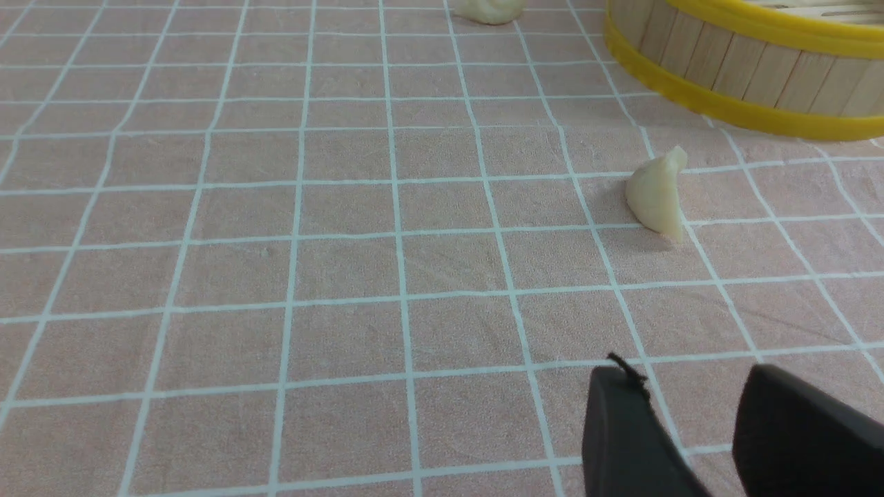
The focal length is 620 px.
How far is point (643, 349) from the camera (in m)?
0.260
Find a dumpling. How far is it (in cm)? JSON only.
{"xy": [656, 197], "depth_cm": 32.1}
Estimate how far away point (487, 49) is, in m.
0.429
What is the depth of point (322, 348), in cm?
25.2
